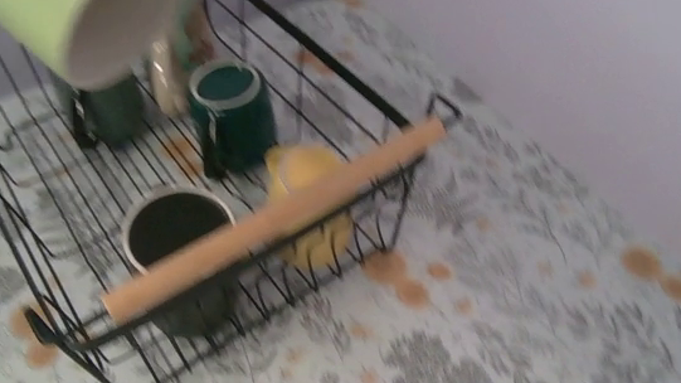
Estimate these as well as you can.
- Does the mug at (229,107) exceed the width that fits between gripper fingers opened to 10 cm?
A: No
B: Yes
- A
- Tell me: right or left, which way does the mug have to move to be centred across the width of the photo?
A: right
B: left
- A
